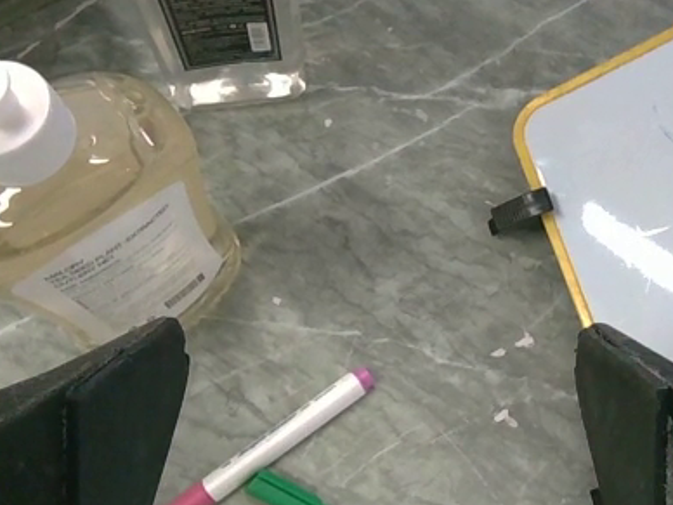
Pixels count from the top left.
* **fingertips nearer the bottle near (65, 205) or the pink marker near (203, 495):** The bottle
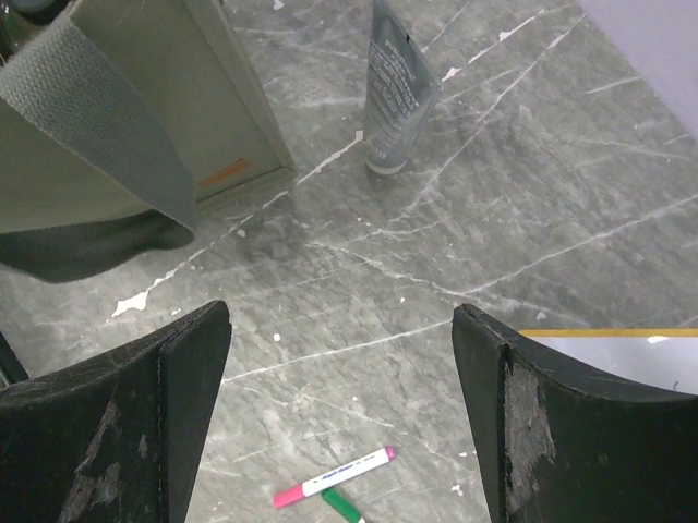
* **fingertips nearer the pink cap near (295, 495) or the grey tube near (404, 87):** The grey tube
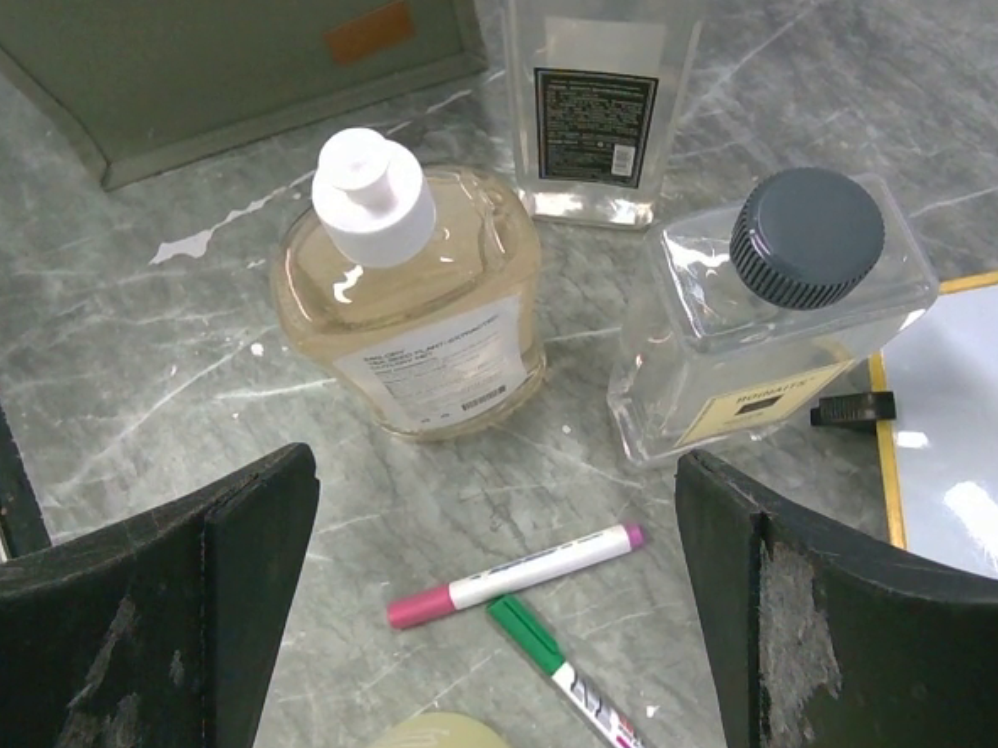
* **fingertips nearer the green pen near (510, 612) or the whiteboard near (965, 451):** The green pen
